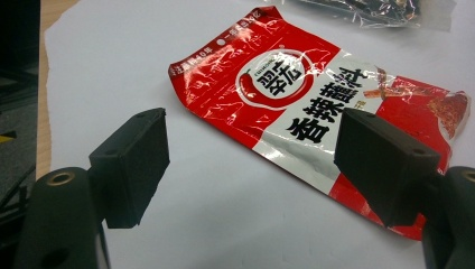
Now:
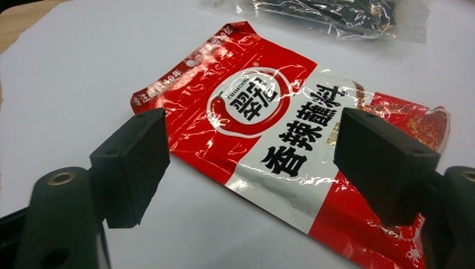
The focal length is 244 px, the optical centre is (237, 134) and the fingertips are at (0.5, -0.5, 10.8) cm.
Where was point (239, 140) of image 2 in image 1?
[265, 111]
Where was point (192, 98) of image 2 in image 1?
[222, 73]
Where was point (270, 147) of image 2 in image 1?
[295, 118]
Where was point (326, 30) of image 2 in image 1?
[351, 19]
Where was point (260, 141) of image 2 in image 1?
[285, 113]
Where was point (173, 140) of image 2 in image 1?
[204, 108]
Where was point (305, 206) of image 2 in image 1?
[326, 170]
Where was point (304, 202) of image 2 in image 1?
[325, 166]
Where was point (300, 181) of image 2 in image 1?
[323, 147]
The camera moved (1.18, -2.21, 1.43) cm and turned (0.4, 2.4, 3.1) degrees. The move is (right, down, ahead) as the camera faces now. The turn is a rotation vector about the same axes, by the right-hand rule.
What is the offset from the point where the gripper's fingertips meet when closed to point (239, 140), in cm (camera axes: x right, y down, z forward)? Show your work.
Match in image 1: (265, 111)
Lens distortion: small
With the camera's turn undone = (265, 111) rotated by (-0.4, -2.4, -3.1) degrees = (253, 112)
Shift in y = 112 - 140 = -28 px
Pixels from centre = 112 - 134 = -22 px
Depth = (focal length · move down - pixels from centre · move ahead) / shift = (244 · (-2.21) - (-22) · 1.43) / (-28) = (-539.24 - (-31.46)) / (-28) = -507.78 / (-28) = 18.1 cm
Right of the camera = (x - centre x) · depth / focal length = (239 - 237) · 18.1 / 244 = 0.1 cm
Down from the camera = (y - centre y) · depth / focal length = (140 - 134) · 18.1 / 244 = 0.4 cm
From the fingertips = (right, down, depth) - fingertips = (0.1, 0.4, 18.1) - (0.5, -0.5, 10.8) = (-0.4, 0.9, 7.3) cm
Between the fingers? no
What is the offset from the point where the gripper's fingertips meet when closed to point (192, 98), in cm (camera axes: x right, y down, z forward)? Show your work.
Match in image 1: (222, 73)
Lens distortion: small
With the camera's turn undone = (222, 73) rotated by (-0.4, -2.4, -3.1) degrees = (209, 76)
Shift in y = 76 - 98 = -22 px
Pixels from centre = 76 - 134 = -58 px
Depth = (focal length · move down - pixels from centre · move ahead) / shift = (244 · (-2.21) - (-58) · 1.43) / (-22) = (-539.24 - (-82.94)) / (-22) = -456.3 / (-22) = 20.7 cm
Right of the camera = (x - centre x) · depth / focal length = (192 - 237) · 20.7 / 244 = -3.8 cm
Down from the camera = (y - centre y) · depth / focal length = (98 - 134) · 20.7 / 244 = -3.1 cm
From the fingertips = (right, down, depth) - fingertips = (-3.8, -3.1, 20.7) - (0.5, -0.5, 10.8) = (-4.3, -2.6, 9.9) cm
Between the fingers? no
